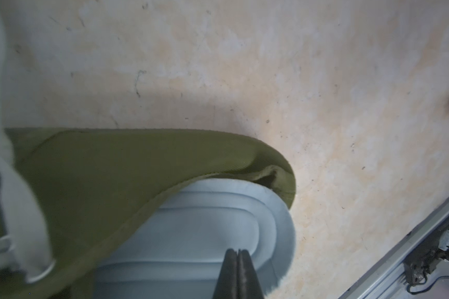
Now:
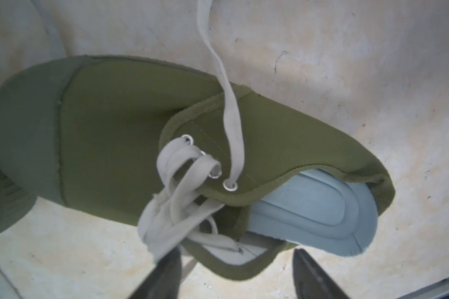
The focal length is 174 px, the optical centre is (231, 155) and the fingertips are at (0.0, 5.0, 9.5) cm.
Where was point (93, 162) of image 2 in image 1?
out of view
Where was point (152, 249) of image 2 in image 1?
out of view
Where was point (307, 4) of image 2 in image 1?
[147, 12]
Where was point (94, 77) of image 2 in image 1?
out of view
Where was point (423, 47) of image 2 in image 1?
[301, 26]
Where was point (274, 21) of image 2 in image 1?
[112, 41]
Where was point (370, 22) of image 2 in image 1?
[230, 14]
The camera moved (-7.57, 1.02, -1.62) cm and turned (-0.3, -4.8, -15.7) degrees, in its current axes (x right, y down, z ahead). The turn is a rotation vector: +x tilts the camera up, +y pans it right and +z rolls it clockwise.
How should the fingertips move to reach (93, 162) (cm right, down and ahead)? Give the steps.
Same point in image 1: out of view, so can't triangulate
Depth ≈ 10.4 cm
Right of the camera = (x - centre x) · depth / focal length = (93 - 231) · 10.4 / 174 = -8.2 cm
Down from the camera = (y - centre y) · depth / focal length = (162 - 155) · 10.4 / 174 = 0.4 cm
From the fingertips = (right, down, depth) - fingertips = (-8.2, 0.4, 10.4) - (0.0, 5.0, 9.5) = (-8.2, -4.6, 0.9) cm
Would closing now pinch that exact spot? no
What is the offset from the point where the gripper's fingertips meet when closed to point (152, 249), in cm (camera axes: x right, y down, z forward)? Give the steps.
Same point in image 1: out of view, so can't triangulate
Depth ≈ 8.3 cm
Right of the camera ≈ -3.7 cm
Down from the camera ≈ 4.2 cm
From the fingertips = (right, down, depth) - fingertips = (-3.7, 4.2, 8.3) - (0.0, 5.0, 9.5) = (-3.7, -0.8, -1.2) cm
Would closing now pinch that exact spot? maybe
